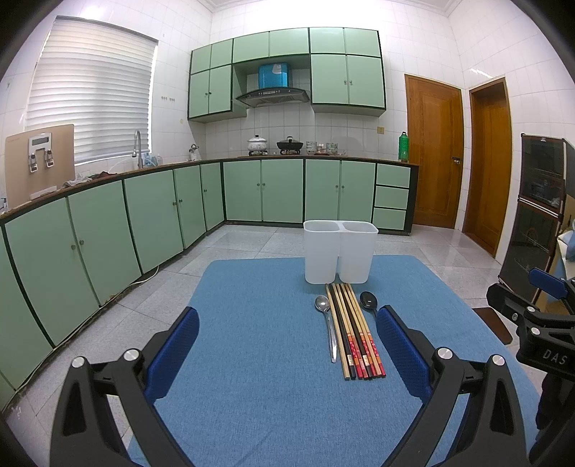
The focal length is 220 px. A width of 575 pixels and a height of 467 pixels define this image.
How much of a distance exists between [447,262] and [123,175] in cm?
250.9

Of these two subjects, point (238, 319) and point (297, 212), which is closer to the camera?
point (238, 319)

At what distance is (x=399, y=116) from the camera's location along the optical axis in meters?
2.029

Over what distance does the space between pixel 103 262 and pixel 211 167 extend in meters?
1.431

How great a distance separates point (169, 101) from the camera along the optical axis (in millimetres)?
1791

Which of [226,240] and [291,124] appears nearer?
[226,240]

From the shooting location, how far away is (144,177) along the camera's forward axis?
1206mm

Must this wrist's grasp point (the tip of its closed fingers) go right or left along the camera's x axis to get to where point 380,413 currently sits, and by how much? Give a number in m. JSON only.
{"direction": "right", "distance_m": 0.111}

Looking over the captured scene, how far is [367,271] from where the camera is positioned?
1.440 feet

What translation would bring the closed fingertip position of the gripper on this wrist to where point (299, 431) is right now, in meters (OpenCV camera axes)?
(0.014, 0.165, 0.042)

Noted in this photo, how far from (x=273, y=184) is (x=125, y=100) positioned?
175.0 cm

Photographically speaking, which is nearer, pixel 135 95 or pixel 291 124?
pixel 135 95

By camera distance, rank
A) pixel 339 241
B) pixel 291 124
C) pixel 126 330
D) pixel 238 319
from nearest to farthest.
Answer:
pixel 238 319, pixel 339 241, pixel 126 330, pixel 291 124

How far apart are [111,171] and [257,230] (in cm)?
155.1

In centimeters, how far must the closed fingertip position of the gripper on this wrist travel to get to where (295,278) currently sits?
35.6

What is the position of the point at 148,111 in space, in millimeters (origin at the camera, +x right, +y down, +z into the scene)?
(-1365, -1310, 1566)

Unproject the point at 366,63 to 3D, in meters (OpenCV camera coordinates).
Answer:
(0.804, -1.824, 1.555)

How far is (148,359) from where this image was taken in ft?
0.204

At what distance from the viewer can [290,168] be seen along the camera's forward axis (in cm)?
210.3

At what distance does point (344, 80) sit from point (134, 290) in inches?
100.63

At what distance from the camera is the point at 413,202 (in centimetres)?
193.1

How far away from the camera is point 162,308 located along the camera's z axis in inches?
41.98

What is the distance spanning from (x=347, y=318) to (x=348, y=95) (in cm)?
218.7

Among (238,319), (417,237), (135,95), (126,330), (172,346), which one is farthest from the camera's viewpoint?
(417,237)

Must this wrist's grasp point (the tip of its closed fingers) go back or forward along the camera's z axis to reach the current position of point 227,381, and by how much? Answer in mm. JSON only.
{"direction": "forward", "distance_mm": 112}

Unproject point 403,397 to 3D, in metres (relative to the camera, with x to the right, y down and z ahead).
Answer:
(0.148, 0.194, 0.199)

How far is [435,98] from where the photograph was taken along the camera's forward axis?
178.9 cm
